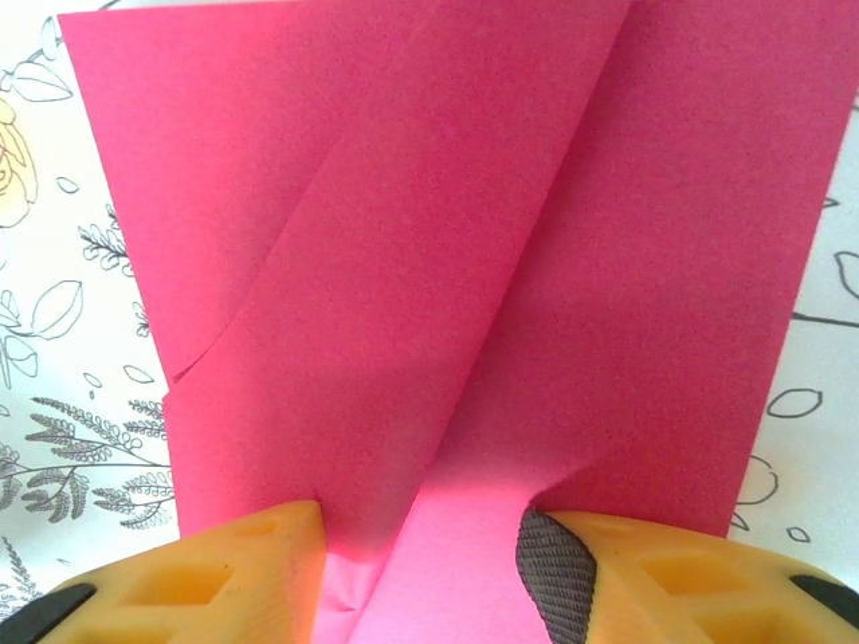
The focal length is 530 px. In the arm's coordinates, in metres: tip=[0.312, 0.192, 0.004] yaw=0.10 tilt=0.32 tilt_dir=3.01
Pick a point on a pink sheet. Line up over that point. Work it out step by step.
Pink sheet: pixel (470, 254)
Where the gripper would land: (440, 521)
Gap right in the picture ≈ 0.006 m
Gap up in the picture ≈ 0.051 m
Picture right, in the arm's axes = (cos(yaw), sin(yaw)) = (cos(0.10), sin(0.10)) = (0.995, 0.100)
Picture up, in the arm's axes = (-sin(yaw), cos(yaw)) = (-0.100, 0.995)
Move = gap right · picture right + gap up · picture up = 0.006 · (0.995, 0.100) + 0.051 · (-0.100, 0.995) = (0.001, 0.051) m
New position = tip + move = (0.312, 0.192) + (0.001, 0.051) = (0.313, 0.243) m
Length of the move = √(0.001² + 0.051²) = 0.051 m
Already lined up (within 0.02 m)? 0.051 ≥ 0.02, so no
